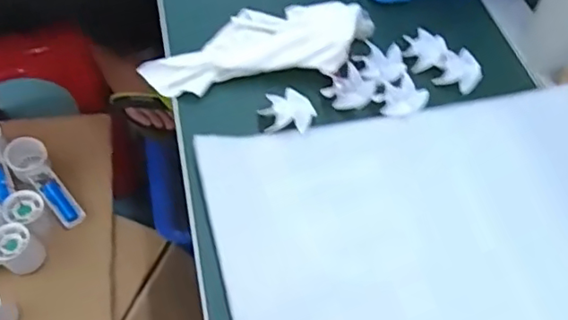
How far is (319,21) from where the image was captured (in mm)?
454

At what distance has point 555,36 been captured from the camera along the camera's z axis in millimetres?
452

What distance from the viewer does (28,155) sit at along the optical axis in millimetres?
882

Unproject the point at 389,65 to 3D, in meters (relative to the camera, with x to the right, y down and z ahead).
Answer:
(0.085, -0.075, 0.459)

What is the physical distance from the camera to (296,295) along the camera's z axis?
1.245ft

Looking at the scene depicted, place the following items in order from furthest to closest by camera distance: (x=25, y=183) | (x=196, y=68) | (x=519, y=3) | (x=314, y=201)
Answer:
(x=25, y=183) → (x=519, y=3) → (x=196, y=68) → (x=314, y=201)

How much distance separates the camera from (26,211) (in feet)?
2.69

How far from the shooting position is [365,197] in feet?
1.28

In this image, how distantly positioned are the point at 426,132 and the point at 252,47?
15.5cm

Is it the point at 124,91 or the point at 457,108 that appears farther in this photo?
the point at 124,91

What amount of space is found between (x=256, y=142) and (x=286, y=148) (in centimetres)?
2.2

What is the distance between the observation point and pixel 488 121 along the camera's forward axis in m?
0.41

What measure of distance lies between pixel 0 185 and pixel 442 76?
0.71 meters

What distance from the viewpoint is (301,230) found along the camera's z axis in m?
0.39

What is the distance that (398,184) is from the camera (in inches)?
15.43

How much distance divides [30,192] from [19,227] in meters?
0.07

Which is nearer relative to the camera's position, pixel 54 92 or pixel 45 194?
pixel 45 194

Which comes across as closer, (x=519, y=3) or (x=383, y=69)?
(x=383, y=69)

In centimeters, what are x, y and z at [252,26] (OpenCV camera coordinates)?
(-2.6, -10.6, 46.1)

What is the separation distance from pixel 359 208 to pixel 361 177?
2.2 cm

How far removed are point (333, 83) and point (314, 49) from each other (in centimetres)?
3.0

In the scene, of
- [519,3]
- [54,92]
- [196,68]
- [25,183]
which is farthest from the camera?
[54,92]

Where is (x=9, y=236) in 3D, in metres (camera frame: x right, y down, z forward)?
(-0.388, 0.108, 0.784)
